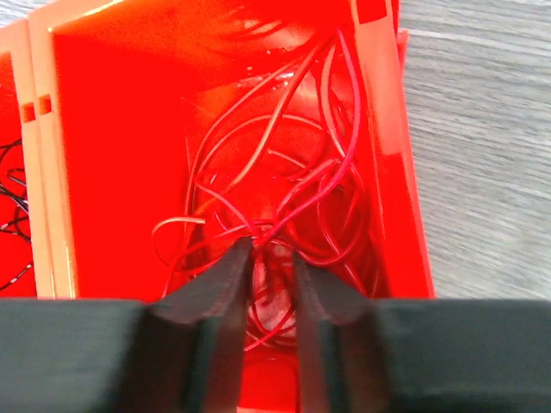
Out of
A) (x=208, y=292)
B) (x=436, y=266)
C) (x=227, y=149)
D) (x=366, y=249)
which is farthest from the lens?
(x=227, y=149)

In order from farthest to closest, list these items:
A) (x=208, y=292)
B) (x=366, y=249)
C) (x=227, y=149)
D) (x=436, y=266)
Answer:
1. (x=227, y=149)
2. (x=436, y=266)
3. (x=366, y=249)
4. (x=208, y=292)

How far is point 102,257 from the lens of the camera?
0.127m

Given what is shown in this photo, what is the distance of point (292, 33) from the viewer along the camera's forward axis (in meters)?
0.134

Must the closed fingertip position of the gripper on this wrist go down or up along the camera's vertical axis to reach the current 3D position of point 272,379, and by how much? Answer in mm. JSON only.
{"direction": "down", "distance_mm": 53}

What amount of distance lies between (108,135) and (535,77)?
17.5cm

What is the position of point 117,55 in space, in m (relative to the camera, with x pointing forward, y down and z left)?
(0.133, -0.060, 0.063)

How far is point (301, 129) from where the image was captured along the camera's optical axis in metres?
0.158

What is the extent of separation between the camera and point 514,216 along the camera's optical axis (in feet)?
0.459

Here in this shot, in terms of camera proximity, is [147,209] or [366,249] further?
[147,209]

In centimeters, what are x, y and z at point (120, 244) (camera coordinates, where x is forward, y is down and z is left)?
(13.6, 1.6, 6.3)

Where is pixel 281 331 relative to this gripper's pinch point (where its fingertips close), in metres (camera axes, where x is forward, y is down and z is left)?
(0.002, 0.039, -0.005)

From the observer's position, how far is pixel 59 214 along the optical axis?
11.7 centimetres

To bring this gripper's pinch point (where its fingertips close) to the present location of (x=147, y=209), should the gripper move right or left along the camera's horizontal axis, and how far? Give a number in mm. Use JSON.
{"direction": "left", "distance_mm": 55}

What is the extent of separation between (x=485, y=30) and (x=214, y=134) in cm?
13.0

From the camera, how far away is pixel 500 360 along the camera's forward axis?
0.031 m

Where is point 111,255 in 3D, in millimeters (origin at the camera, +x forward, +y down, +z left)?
(131, 19, 65)

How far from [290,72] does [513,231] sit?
0.120 m

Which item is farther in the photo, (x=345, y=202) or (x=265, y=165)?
(x=265, y=165)

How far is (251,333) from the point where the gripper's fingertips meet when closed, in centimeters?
4.1

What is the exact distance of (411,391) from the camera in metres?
0.032

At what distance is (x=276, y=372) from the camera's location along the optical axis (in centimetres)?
14.0

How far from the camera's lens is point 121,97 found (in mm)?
140

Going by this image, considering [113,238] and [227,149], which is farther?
[227,149]

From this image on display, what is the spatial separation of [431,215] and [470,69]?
6.5 centimetres

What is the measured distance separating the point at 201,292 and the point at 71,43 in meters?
0.105
